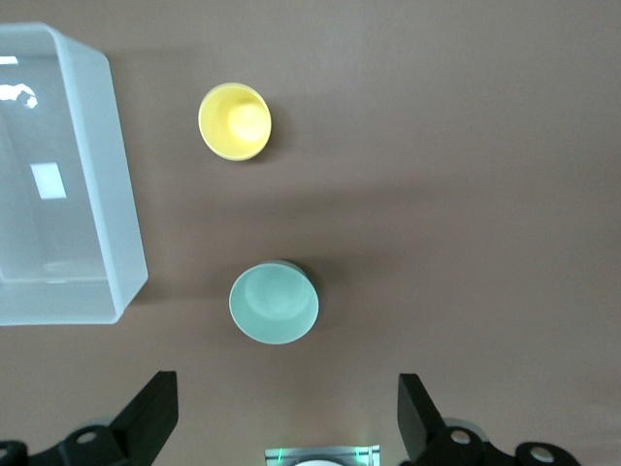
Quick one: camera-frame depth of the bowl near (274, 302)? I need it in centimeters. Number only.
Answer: 55.6
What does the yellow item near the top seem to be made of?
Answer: Smooth plastic
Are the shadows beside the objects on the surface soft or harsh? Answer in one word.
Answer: Soft
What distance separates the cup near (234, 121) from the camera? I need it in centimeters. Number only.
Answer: 47.1
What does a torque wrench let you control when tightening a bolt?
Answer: How much torque is applied
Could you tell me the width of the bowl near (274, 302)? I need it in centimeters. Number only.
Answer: 12.0
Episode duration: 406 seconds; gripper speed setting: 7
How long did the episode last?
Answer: 406 seconds
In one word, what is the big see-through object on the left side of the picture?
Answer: Bin
